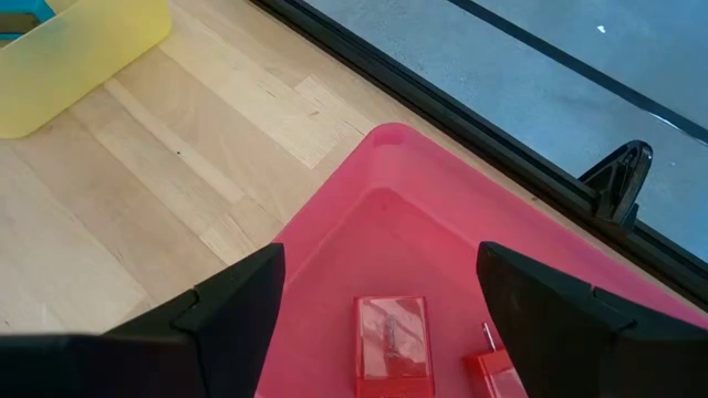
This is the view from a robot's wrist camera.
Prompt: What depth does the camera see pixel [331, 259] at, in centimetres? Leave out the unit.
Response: 25.5

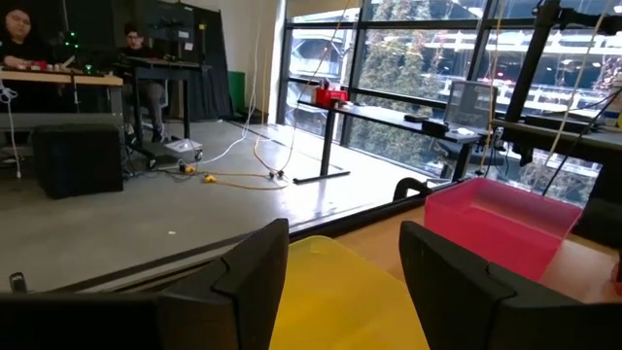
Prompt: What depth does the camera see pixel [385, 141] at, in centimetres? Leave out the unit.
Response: 381.6

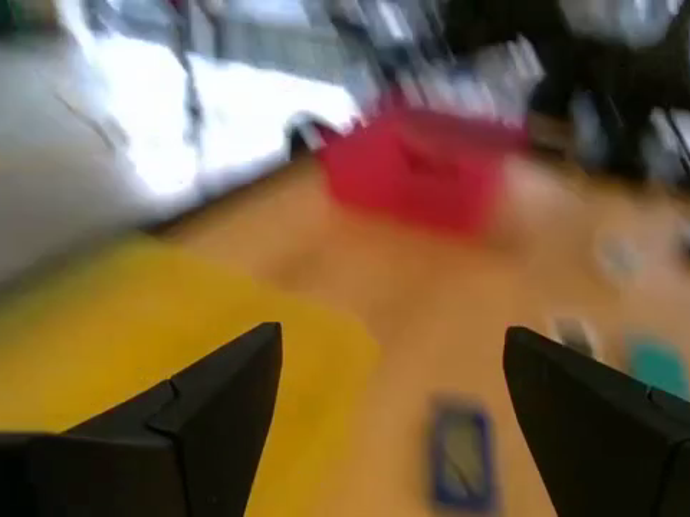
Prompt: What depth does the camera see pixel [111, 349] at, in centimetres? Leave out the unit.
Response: 30.8

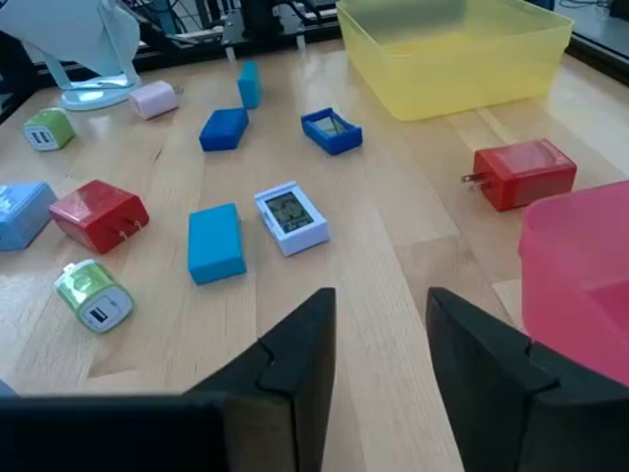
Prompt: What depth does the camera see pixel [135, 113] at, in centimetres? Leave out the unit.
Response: 53.5

